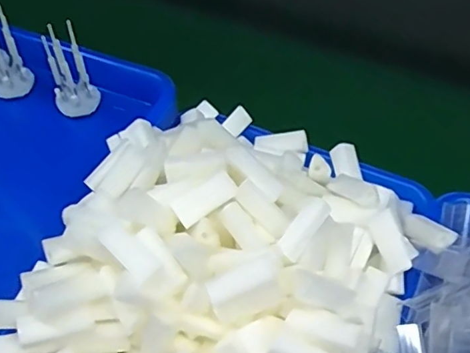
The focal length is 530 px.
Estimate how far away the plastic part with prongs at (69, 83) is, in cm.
44.7
